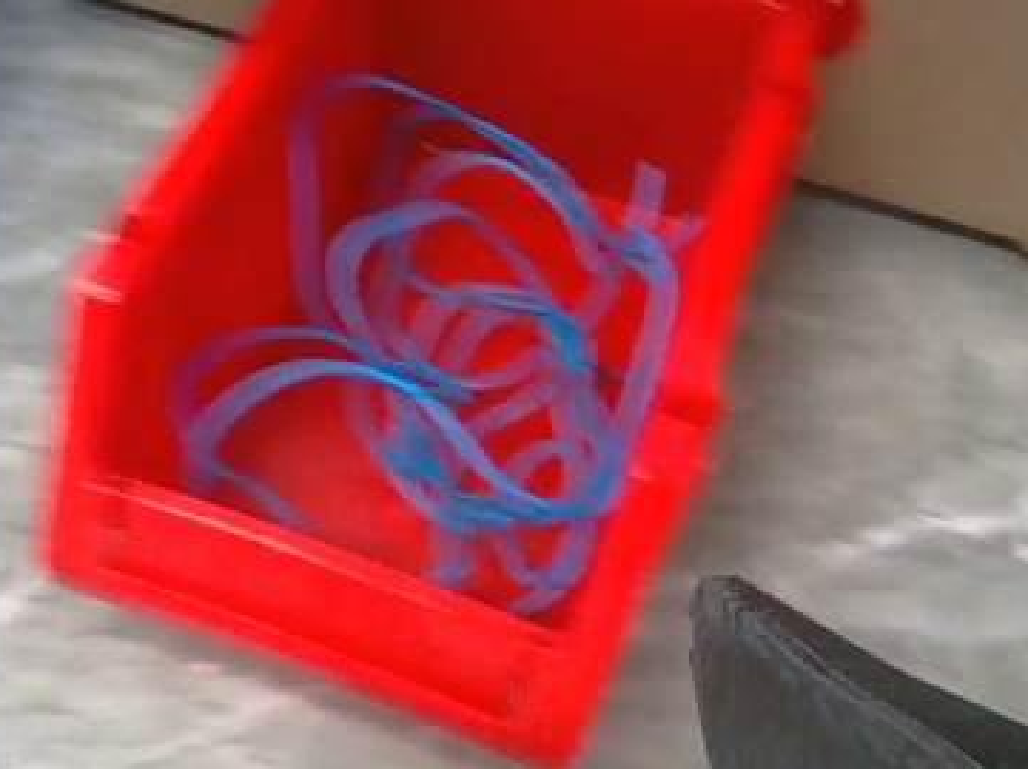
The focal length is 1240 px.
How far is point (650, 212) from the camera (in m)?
0.344
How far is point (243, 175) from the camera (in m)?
0.274
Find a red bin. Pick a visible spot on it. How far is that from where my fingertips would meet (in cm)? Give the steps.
Where the fingertips would meet: pixel (321, 603), depth: about 14.9 cm
Red bin: pixel (619, 41), depth: about 30.6 cm
Forward = object depth - fingertip depth = 30.6 - 14.9 = 15.7 cm
Right of the fingertips: about 6.8 cm
Down from the fingertips: about -11.9 cm
Distance = sqrt(forward^2 + right^2 + down^2) = sqrt(15.7^2 + 6.8^2 + (-11.9)^2) = 20.8 cm
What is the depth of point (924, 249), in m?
0.346
